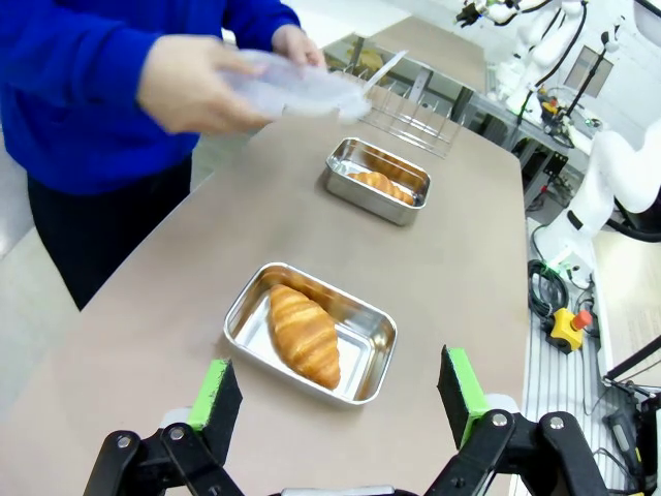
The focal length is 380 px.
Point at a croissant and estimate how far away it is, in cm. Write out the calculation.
Pixel: (302, 326)
Opposite edges: (273, 343), (334, 331)
Span in the image = √((334 - 273)² + (343 - 331)²) = 62 px
Actual span ≈ 7.3 cm
Depth = focal length · actual span / span in the image = 380 · 7.3 / 62 = 44.7 cm
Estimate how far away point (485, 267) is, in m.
0.646
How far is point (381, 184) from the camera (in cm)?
64.7
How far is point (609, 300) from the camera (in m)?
0.791
